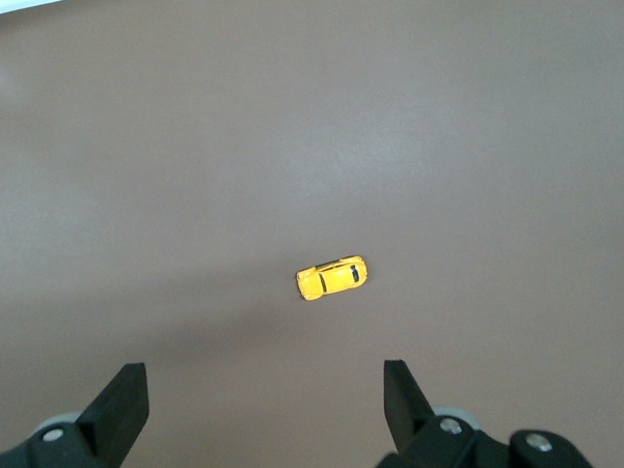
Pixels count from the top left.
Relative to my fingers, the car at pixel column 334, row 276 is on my right.
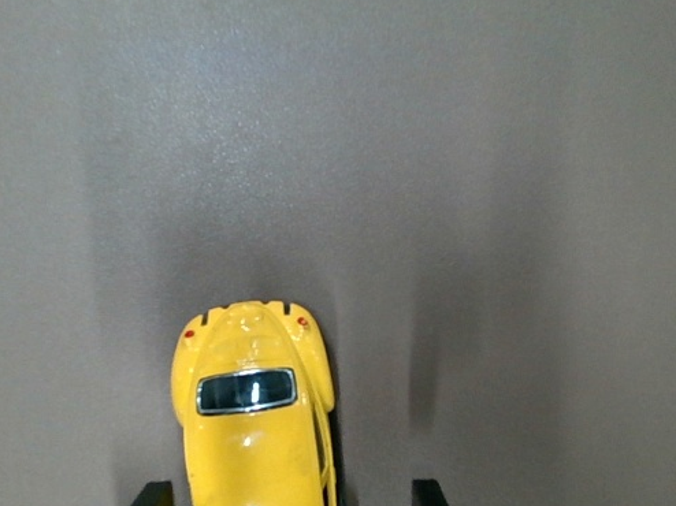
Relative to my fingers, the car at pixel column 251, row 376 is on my left.
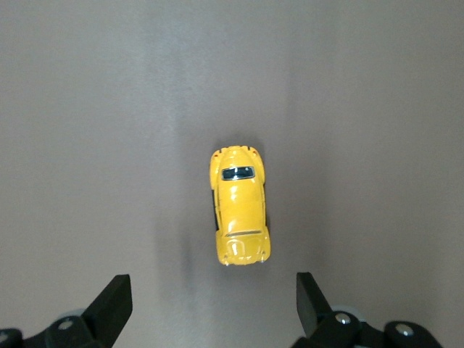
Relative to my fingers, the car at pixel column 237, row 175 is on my right.
